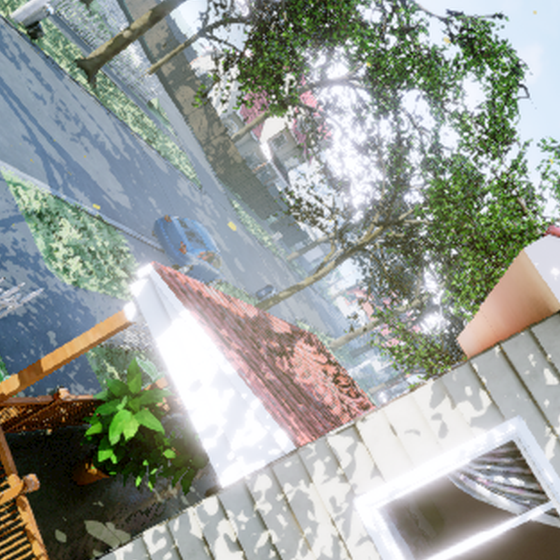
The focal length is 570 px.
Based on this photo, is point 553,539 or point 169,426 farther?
point 169,426

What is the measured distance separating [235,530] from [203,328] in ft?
5.41

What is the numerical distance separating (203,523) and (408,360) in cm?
1688

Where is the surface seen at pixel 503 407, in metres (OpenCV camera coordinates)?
(1.64, 0.94, 4.21)

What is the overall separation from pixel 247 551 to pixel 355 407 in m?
5.00

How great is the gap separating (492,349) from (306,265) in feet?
212

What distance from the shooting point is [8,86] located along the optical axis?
47.5ft

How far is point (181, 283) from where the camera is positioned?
533 cm

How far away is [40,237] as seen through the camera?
11.6 meters

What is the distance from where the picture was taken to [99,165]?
17.8 metres

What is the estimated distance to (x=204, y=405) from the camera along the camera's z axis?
4.80m

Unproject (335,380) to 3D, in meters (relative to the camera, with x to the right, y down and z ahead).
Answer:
(0.94, 1.71, 9.69)

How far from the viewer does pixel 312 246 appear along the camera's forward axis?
54408 millimetres

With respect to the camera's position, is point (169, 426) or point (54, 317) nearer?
point (54, 317)

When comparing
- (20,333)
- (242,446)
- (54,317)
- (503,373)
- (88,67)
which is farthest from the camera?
(88,67)

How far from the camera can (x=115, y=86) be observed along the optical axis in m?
25.6

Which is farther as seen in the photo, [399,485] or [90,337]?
[90,337]

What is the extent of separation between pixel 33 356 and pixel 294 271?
154 ft

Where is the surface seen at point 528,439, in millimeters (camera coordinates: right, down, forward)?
(1795, 1156, 4131)

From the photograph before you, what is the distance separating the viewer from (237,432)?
4.68 m

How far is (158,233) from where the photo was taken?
712 inches

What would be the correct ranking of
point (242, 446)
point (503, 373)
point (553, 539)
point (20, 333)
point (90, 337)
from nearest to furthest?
point (503, 373)
point (242, 446)
point (90, 337)
point (553, 539)
point (20, 333)

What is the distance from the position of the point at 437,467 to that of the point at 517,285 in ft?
5.52
